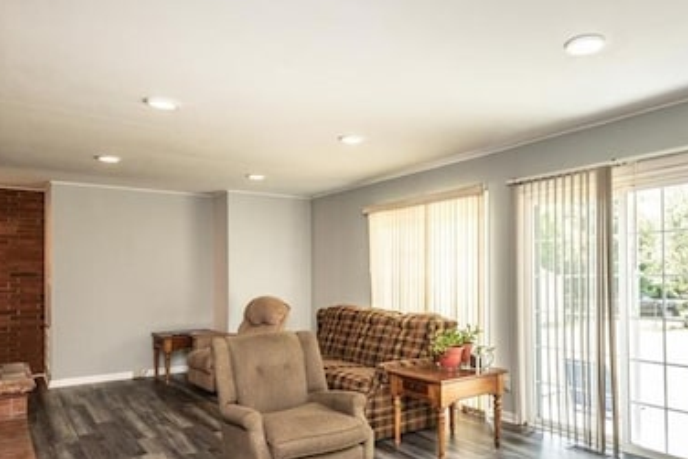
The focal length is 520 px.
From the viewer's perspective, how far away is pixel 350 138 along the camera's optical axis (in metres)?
4.36

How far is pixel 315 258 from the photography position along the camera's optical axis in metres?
7.52

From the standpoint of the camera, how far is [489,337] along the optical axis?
4.56m

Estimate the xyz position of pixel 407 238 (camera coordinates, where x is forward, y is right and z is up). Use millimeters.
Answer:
(5623, 715, -115)

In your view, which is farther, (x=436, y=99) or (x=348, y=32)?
(x=436, y=99)

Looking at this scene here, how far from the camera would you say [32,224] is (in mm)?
7160

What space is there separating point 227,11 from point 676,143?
2850mm

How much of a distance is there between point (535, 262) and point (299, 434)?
246cm

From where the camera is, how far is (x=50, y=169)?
19.1 feet

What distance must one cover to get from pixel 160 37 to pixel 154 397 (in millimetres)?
4276

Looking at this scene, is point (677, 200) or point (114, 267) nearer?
point (677, 200)

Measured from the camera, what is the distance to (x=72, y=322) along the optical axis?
254 inches

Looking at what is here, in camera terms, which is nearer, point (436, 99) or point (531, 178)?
point (436, 99)

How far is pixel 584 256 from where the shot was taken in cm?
375

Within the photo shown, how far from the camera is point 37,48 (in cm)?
278

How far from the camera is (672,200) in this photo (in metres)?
3.36

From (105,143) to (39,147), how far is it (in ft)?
2.09

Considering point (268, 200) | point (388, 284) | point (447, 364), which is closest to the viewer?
point (447, 364)

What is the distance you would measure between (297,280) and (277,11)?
17.8ft

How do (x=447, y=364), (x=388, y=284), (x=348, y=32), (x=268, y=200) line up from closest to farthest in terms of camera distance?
(x=348, y=32)
(x=447, y=364)
(x=388, y=284)
(x=268, y=200)

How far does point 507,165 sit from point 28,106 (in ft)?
11.8

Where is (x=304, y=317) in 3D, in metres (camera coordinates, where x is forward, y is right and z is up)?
(7.54, -0.53, -1.29)

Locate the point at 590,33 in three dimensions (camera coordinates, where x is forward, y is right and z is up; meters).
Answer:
(2.42, 1.17, 0.92)
